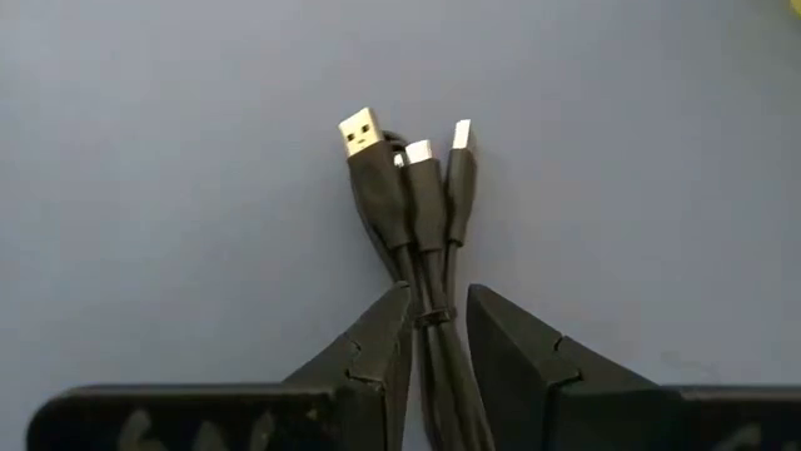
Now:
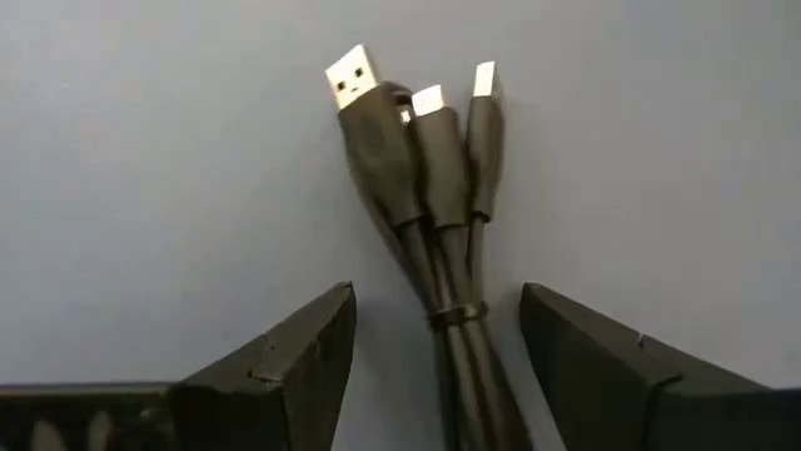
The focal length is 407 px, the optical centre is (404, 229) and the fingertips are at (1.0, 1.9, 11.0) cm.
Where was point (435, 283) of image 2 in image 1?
[419, 293]
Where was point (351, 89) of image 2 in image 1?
[358, 140]
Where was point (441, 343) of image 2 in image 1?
[416, 340]
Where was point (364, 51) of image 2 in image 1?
[370, 113]
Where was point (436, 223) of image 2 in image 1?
[420, 248]
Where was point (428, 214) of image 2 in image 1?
[415, 241]
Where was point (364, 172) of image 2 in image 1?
[366, 205]
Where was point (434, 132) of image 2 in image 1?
[423, 177]
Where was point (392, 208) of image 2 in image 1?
[386, 235]
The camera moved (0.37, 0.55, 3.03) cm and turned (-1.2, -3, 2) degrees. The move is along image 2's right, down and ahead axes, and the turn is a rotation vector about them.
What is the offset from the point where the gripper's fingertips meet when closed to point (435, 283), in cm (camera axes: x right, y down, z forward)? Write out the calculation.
Match in image 1: (419, 293)
Lens distortion: small
Without the rotation = (419, 293) rotated by (1.2, 3, -2) degrees = (442, 284)
Disparity in x = 442 - 435 = 7 px, too small to triangulate
Estimated depth: about 9.7 cm
Right of the camera = (x - centre x) * depth / focal length = (435 - 404) * 9.7 / 407 = 0.7 cm
Down from the camera = (y - centre y) * depth / focal length = (283 - 229) * 9.7 / 407 = 1.3 cm
Offset = (right, down, depth) - fingertips = (0.7, 1.3, 9.7) - (1.0, 1.9, 11.0) = (-0.3, -0.6, -1.3) cm
Between the fingers? maybe
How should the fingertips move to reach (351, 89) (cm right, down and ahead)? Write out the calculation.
Match in image 1: (358, 140)
Lens distortion: small
Without the rotation = (358, 140) rotated by (1.2, 3, -2) degrees = (376, 133)
Disparity in y = 133 - 89 = 44 px
Pixels from centre = 133 - 229 = -96 px
Depth = (focal length * move down - pixels from centre * move ahead) / disparity = (407 * 0.55 - (-96) * 3.03) / 44 = (223.85 - (-290.88)) / 44 = 514.73 / 44 = 11.7 cm
Right of the camera = (x - centre x) * depth / focal length = (351 - 404) * 11.7 / 407 = -1.5 cm
Down from the camera = (y - centre y) * depth / focal length = (89 - 229) * 11.7 / 407 = -4.0 cm
Offset = (right, down, depth) - fingertips = (-1.5, -4.0, 11.7) - (1.0, 1.9, 11.0) = (-2.5, -5.9, 0.7) cm
Between the fingers? no
